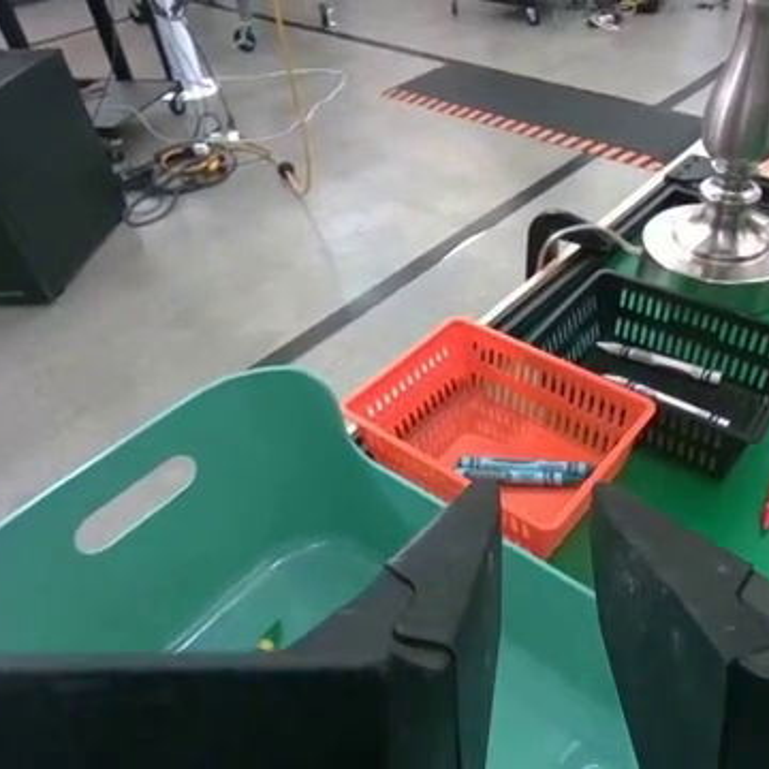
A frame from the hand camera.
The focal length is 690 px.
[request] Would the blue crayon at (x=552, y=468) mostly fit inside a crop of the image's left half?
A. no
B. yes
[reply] A
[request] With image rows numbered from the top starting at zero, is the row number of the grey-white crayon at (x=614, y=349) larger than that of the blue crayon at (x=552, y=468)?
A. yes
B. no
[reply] B
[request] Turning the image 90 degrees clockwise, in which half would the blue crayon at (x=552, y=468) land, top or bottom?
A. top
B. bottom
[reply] B
